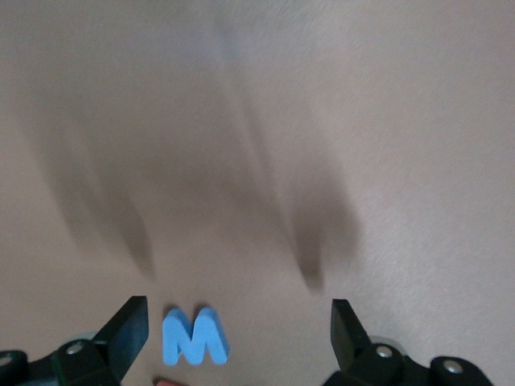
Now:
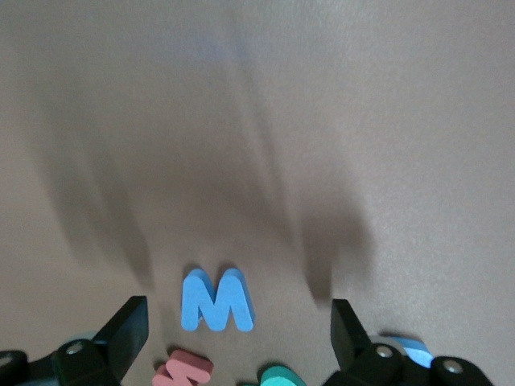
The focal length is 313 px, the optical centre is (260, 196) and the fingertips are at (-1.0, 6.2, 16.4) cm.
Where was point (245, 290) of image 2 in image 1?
[219, 327]
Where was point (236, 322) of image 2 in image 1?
[212, 356]
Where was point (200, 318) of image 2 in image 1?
[180, 354]
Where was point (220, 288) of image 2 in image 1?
[196, 327]
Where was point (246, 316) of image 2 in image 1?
[220, 350]
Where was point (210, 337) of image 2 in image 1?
[189, 369]
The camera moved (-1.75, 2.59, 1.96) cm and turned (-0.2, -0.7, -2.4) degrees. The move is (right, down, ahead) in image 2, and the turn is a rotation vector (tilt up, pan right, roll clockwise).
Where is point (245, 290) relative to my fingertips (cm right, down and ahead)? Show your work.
Same point in image 1: (219, 327)
Lens distortion: small
Without the rotation = (219, 327) rotated by (0.2, 0.7, 2.4) degrees = (218, 324)
Disparity in y = 324 - 290 = 34 px
Pixels from centre = 324 - 196 = 128 px
Depth = (focal length * move down - pixels from centre * move ahead) / disparity = (313 * 2.59 - 128 * 1.96) / 34 = (810.67 - 250.88) / 34 = 559.79 / 34 = 16.5 cm
Right of the camera = (x - centre x) * depth / focal length = (245 - 260) * 16.5 / 313 = -0.8 cm
Down from the camera = (y - centre y) * depth / focal length = (290 - 196) * 16.5 / 313 = 5.0 cm
Offset = (right, down, depth) - fingertips = (-0.8, 5.0, 16.5) - (-1.0, 6.2, 16.4) = (0.2, -1.2, 0.1) cm
Would the fingertips close on that exact spot? maybe
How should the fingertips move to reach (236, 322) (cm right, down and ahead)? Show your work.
Same point in image 1: (212, 356)
Lens distortion: small
Without the rotation = (212, 356) rotated by (0.2, 0.7, 2.4) degrees = (209, 352)
Disparity in y = 352 - 322 = 30 px
Pixels from centre = 352 - 196 = 156 px
Depth = (focal length * move down - pixels from centre * move ahead) / disparity = (313 * 2.59 - 156 * 1.96) / 30 = (810.67 - 305.76) / 30 = 504.91 / 30 = 16.8 cm
Right of the camera = (x - centre x) * depth / focal length = (236 - 260) * 16.8 / 313 = -1.3 cm
Down from the camera = (y - centre y) * depth / focal length = (322 - 196) * 16.8 / 313 = 6.8 cm
Offset = (right, down, depth) - fingertips = (-1.3, 6.8, 16.8) - (-1.0, 6.2, 16.4) = (-0.3, 0.6, 0.4) cm
Would the fingertips close on that exact spot? yes
